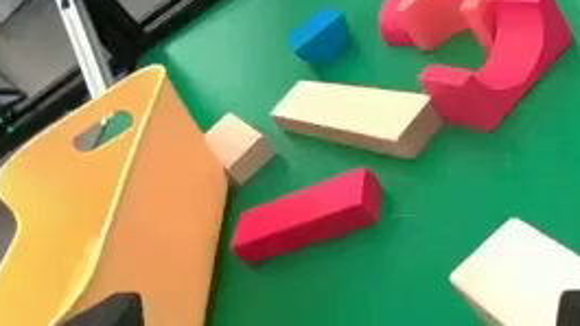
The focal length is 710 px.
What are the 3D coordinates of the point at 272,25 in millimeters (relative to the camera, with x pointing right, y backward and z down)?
(-15, -590, -113)

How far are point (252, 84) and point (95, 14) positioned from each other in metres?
0.301

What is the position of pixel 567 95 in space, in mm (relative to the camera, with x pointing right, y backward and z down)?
(117, -300, -28)

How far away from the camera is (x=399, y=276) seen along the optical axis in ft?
0.930

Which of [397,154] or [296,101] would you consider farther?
[296,101]

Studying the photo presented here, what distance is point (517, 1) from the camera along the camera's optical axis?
0.994 ft

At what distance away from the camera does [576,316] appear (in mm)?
99

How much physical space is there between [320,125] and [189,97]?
0.241 meters

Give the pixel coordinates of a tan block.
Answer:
(548, 292)

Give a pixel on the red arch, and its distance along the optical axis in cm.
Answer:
(522,47), 30.4 cm

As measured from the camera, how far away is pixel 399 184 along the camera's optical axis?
32.6 cm

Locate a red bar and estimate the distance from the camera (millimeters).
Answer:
(305, 213), 323 millimeters

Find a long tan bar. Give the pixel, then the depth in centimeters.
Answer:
(355, 114), 35.9 centimeters

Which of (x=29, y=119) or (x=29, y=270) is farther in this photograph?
(x=29, y=119)

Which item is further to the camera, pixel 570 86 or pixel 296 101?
pixel 296 101

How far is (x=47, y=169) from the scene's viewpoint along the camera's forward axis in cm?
44.0

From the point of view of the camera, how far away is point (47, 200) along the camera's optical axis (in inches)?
17.42

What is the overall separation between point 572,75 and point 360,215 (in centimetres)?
10.9

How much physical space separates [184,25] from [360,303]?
51.9 centimetres

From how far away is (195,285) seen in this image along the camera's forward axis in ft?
1.094

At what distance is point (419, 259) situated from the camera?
0.930ft
